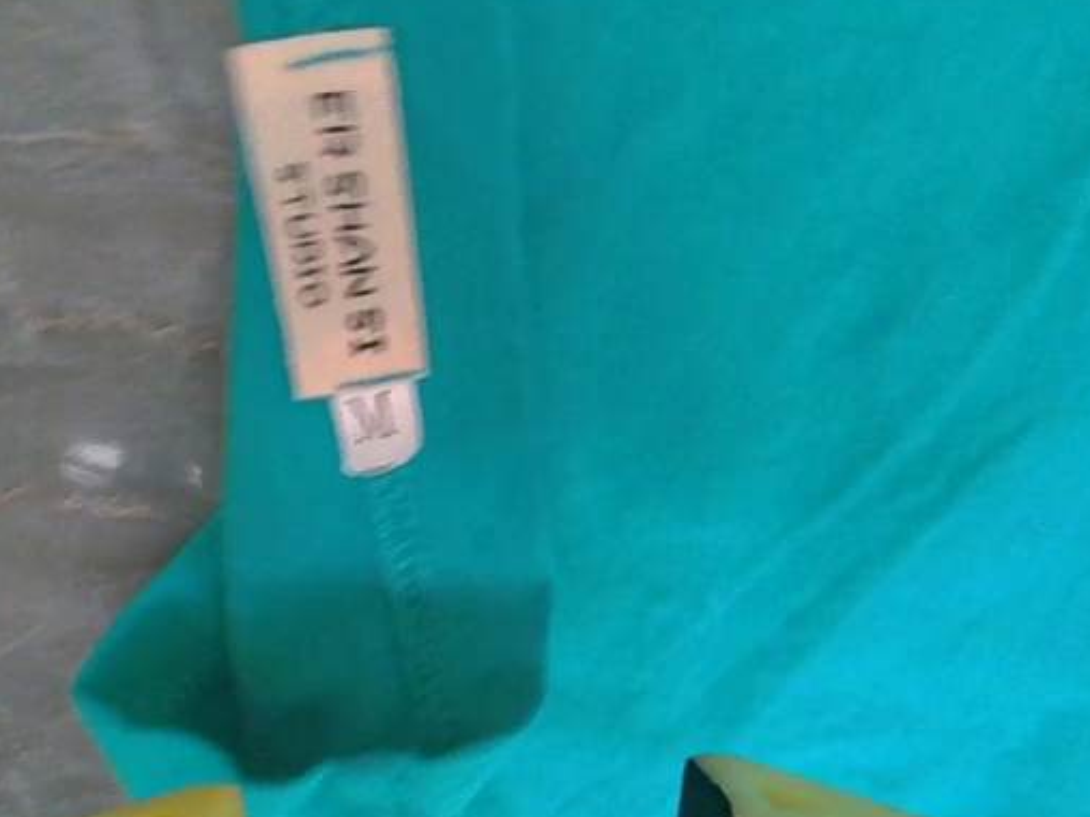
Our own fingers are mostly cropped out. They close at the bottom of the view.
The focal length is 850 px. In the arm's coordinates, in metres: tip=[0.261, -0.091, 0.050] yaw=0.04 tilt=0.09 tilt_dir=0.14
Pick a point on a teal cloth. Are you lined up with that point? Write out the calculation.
Teal cloth: pixel (783, 403)
Where the gripper would land: (442, 648)
Error right in the picture: about 0.047 m
Error up in the picture: about 0.032 m
Picture right, in the arm's axes = (cos(yaw), sin(yaw)) = (cos(0.04), sin(0.04)) = (0.999, 0.040)
Picture up, in the arm's axes = (-sin(yaw), cos(yaw)) = (-0.040, 0.999)
Move = error right * picture right + error up * picture up = 0.047 * (0.999, 0.040) + 0.032 * (-0.040, 0.999) = (0.046, 0.034) m
Target = tip + move = (0.261, -0.091) + (0.046, 0.034) = (0.307, -0.057) m
Distance to move = sqrt(0.046^2 + 0.034^2) = 0.057 m
Lined up (within 0.02 m)? 0.057 >= 0.02, so no
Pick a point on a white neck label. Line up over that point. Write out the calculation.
White neck label: pixel (327, 209)
Where the gripper would land: (442, 648)
Error right in the picture: about -0.012 m
Error up in the picture: about 0.060 m
Picture right, in the arm's axes = (cos(yaw), sin(yaw)) = (cos(0.04), sin(0.04)) = (0.999, 0.040)
Picture up, in the arm's axes = (-sin(yaw), cos(yaw)) = (-0.040, 0.999)
Move = error right * picture right + error up * picture up = -0.012 * (0.999, 0.040) + 0.060 * (-0.040, 0.999) = (-0.014, 0.059) m
Target = tip + move = (0.261, -0.091) + (-0.014, 0.059) = (0.247, -0.032) m
Distance to move = sqrt((-0.014)^2 + 0.059^2) = 0.061 m
Already lined up (within 0.02 m)? 0.061 >= 0.02, so no
